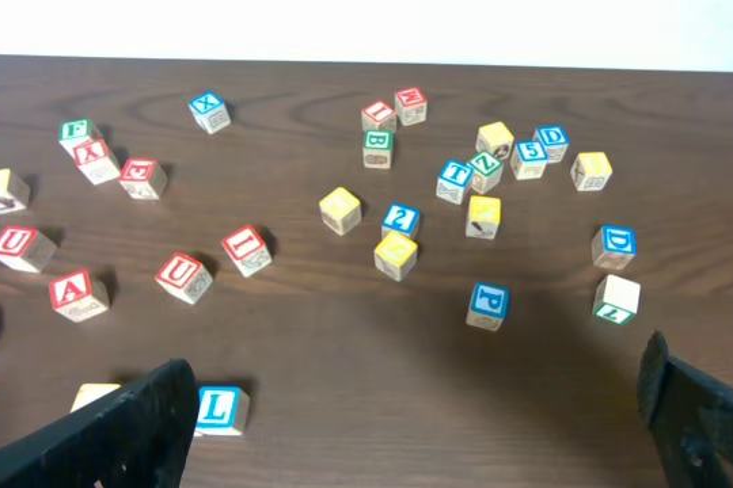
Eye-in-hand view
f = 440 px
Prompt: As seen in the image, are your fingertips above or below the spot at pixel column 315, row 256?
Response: Below.

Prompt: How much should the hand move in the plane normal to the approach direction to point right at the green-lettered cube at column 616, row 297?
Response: Right 0.178 metres, then down 0.136 metres.

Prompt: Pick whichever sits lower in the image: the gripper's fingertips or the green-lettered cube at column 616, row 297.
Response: The gripper's fingertips.

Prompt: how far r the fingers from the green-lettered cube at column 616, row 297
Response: 0.346 metres.

